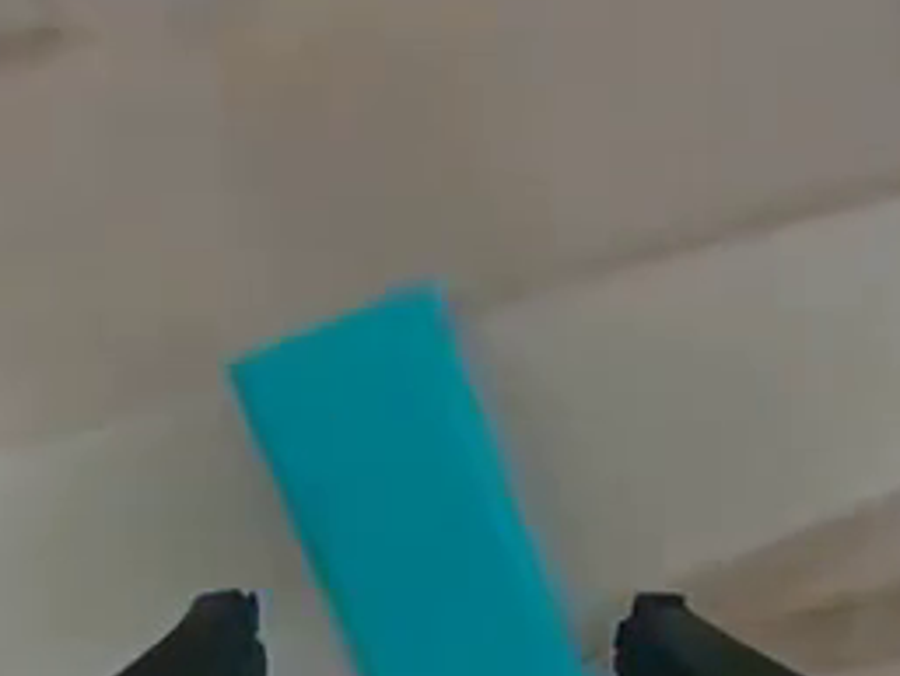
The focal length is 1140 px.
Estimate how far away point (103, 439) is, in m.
0.140
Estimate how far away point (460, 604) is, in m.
0.128
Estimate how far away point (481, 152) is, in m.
0.133
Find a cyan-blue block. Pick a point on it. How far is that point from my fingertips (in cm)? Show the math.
Where the fingertips would meet: at (444, 643), depth ≈ 11.0 cm
Cyan-blue block: at (365, 411), depth ≈ 12.6 cm
Ahead = object depth - fingertip depth = 12.6 - 11.0 = 1.6 cm
Right of the fingertips ≈ -0.7 cm
Down from the fingertips ≈ -2.3 cm
Straight-line distance = √(ahead² + right² + down²) = √(1.6² + (-0.7)² + (-2.3)²) = 2.9 cm
